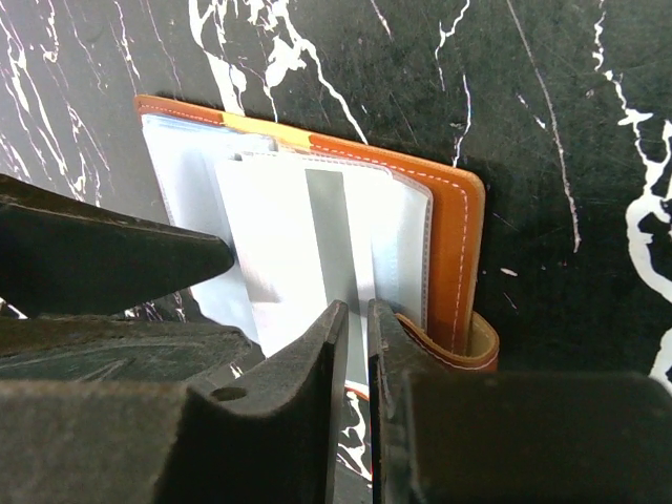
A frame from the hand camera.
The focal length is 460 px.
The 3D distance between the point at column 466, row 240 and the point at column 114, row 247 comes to 12.1 centimeters.
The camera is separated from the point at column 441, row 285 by 12.4 centimeters.
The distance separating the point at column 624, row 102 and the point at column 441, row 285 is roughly 6.2 centimeters.
